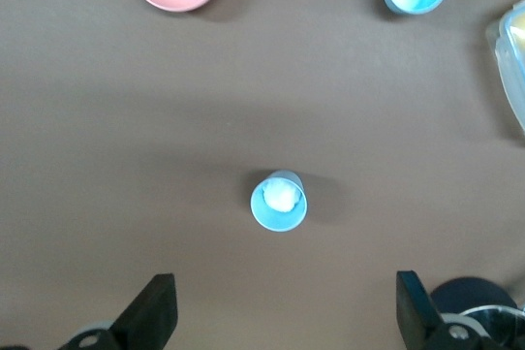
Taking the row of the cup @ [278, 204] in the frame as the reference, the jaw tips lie below it.
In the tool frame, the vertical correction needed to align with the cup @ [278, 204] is 8.2 cm down.
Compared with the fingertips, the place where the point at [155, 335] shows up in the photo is lower.
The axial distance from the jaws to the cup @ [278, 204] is 39.4 cm.
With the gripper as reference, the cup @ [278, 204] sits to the left.
